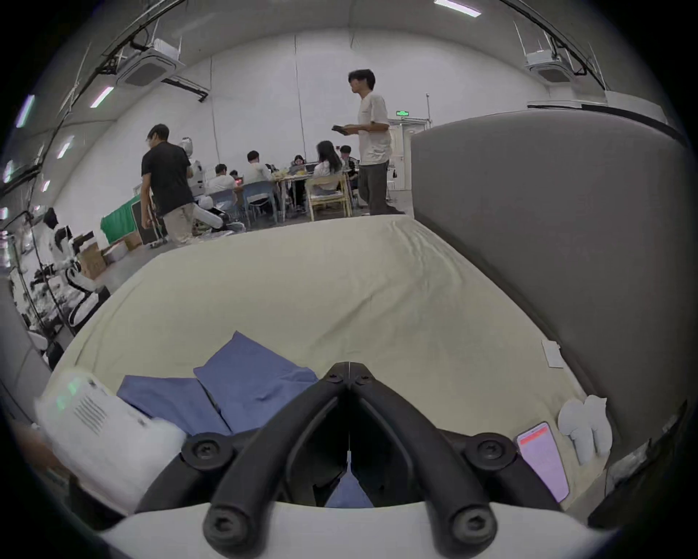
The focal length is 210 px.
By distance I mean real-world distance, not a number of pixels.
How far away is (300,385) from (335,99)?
6.43 m

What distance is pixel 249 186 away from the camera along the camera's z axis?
8.820 feet

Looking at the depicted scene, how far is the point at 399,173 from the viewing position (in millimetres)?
5682

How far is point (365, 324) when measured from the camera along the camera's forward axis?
0.47m

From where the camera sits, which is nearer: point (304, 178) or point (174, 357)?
point (174, 357)

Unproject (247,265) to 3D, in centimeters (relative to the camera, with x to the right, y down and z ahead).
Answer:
(-43.1, -6.2, 80.8)

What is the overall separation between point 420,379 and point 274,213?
3378 millimetres

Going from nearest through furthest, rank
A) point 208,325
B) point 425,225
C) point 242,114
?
point 208,325
point 425,225
point 242,114

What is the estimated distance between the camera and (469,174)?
576 millimetres

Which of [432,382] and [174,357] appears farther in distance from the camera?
[174,357]

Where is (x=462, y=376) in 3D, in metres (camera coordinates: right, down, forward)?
(0.210, 0.177, 0.320)

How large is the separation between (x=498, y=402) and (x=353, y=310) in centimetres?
38.5

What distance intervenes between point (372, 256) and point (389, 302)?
0.28m

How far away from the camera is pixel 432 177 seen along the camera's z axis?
34.41 inches

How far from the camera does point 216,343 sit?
43.7 cm

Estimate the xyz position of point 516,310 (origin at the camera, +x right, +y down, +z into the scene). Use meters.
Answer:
(0.447, 0.081, 0.433)

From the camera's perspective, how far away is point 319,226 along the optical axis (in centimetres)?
118.6

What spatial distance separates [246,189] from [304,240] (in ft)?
8.08

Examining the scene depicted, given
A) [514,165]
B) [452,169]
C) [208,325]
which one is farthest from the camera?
[452,169]

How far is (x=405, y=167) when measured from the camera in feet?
18.40

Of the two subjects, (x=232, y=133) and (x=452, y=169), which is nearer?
(x=452, y=169)

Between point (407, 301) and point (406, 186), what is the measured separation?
6403mm

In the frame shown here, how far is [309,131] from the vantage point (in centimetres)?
467.3
